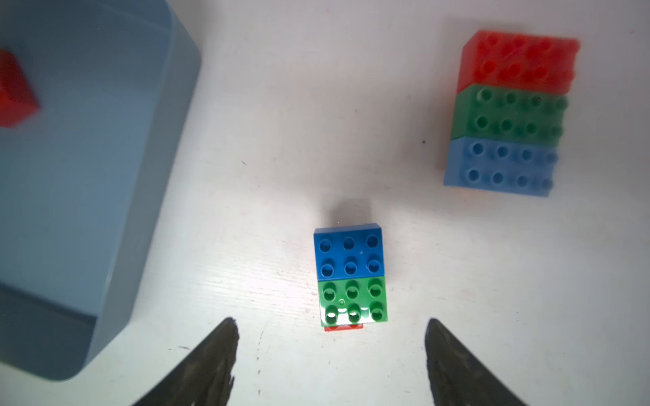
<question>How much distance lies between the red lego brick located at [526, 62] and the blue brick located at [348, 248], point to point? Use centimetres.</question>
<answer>About 16.2 centimetres</answer>
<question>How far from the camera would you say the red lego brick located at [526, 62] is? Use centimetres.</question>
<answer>About 14.7 centimetres</answer>
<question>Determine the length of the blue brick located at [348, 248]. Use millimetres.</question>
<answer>About 47 millimetres</answer>
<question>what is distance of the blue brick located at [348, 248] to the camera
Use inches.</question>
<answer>About 6.2 inches</answer>
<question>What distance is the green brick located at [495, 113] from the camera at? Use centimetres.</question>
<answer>About 15.0 centimetres</answer>
